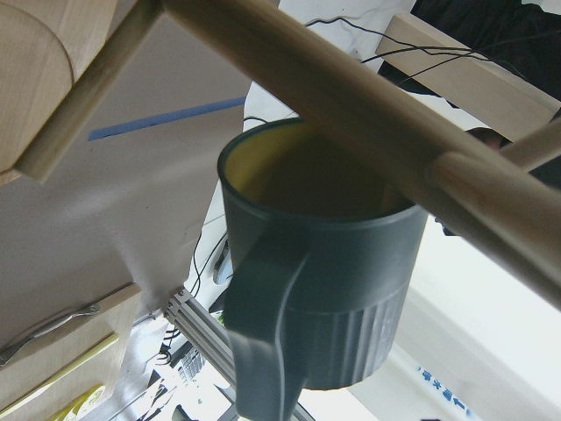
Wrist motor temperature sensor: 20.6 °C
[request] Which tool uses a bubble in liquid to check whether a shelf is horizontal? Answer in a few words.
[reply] A spirit level
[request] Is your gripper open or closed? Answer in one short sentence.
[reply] I can't tell for sure from this view whether my gripper is open or closed.
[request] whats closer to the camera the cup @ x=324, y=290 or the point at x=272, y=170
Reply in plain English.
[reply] Comparing the cup @ x=324, y=290 and the point at x=272, y=170, the smaller distance from the camera belongs to the cup @ x=324, y=290.
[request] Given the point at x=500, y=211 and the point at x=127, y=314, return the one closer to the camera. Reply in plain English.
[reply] Between the point at x=500, y=211 and the point at x=127, y=314, the one closer to the camera is the point at x=500, y=211.
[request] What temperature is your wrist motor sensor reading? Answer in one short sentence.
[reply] My wrist motor temperature sensor reads 20.6 °C.
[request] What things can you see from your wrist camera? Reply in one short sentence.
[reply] I can see a dark green mug, wooden bars, a blue strip, some black cables and a metal utensil.
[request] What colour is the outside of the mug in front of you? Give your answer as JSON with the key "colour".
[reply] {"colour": "dark green"}
